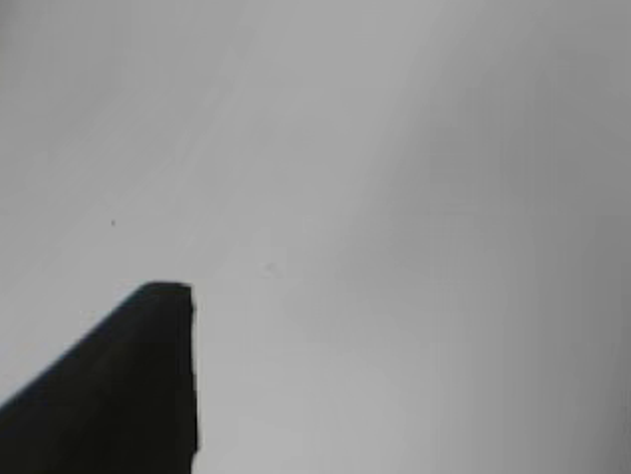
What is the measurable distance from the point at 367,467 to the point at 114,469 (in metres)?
0.32

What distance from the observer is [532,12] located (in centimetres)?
40.0

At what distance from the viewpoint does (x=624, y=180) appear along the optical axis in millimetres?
399

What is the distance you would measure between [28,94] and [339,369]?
170 millimetres

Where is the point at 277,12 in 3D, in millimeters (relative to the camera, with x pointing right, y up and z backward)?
(-16, 93, -406)

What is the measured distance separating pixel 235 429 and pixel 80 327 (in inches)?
2.96

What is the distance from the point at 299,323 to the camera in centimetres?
41.0

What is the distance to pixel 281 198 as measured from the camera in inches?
16.10

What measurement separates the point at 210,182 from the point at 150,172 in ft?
0.08

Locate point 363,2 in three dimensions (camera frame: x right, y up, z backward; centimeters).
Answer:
(2.0, 9.8, -40.4)

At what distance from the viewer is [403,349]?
40.7cm

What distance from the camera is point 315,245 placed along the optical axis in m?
0.41

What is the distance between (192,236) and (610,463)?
0.20 metres

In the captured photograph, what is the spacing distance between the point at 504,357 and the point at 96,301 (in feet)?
0.55

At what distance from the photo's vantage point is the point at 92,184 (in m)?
0.41

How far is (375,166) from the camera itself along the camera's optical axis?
1.331 feet

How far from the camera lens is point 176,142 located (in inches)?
16.20

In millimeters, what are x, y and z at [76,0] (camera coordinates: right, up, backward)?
(-98, 98, -412)
